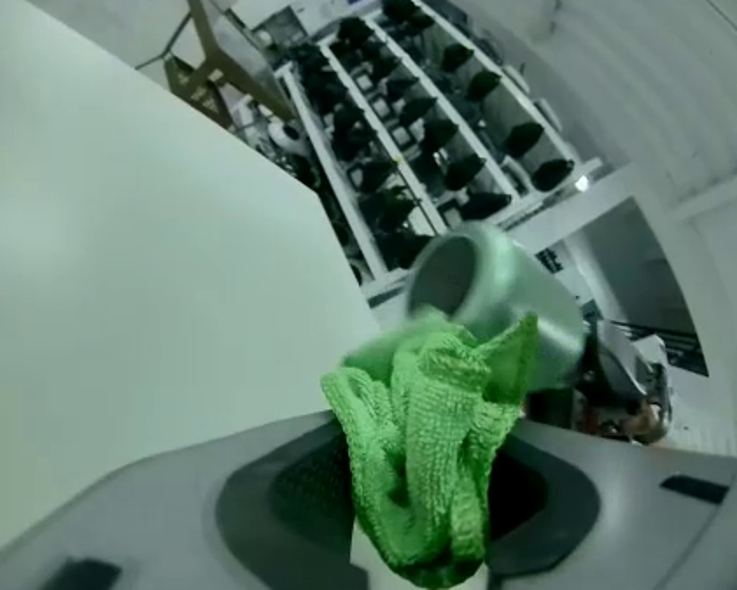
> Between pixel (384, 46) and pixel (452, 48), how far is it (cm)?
51.1 centimeters
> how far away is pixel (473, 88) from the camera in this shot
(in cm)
123.7 centimeters
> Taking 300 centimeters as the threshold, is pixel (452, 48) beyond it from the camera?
no
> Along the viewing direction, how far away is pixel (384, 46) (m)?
1.442 meters
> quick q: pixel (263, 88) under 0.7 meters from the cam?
no
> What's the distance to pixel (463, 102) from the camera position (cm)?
134.9 centimeters
